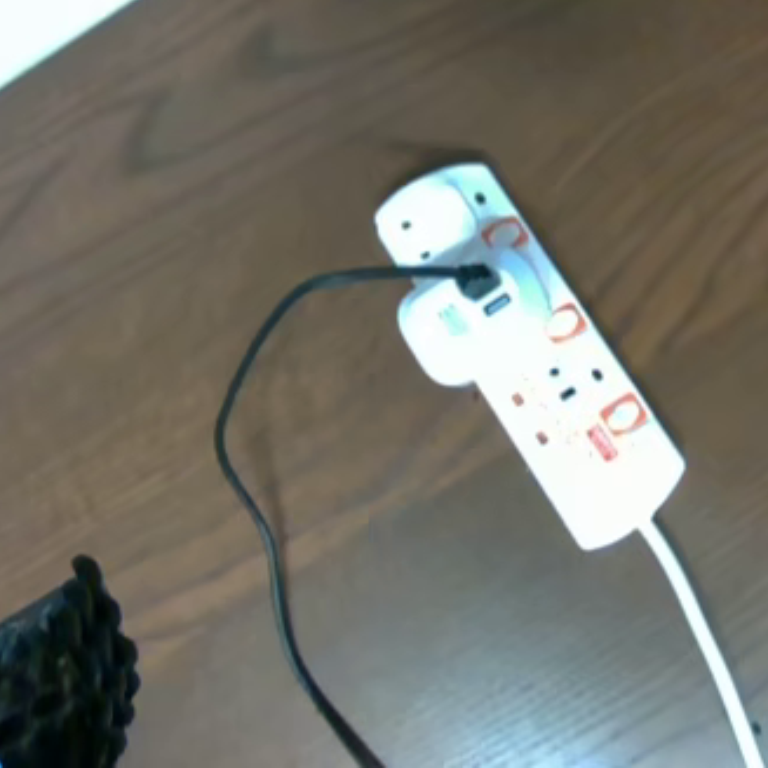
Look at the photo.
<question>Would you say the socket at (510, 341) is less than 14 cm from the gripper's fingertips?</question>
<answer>no</answer>
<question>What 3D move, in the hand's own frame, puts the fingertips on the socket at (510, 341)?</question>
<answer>1.5 cm to the right, 7.6 cm down, 25.0 cm forward</answer>
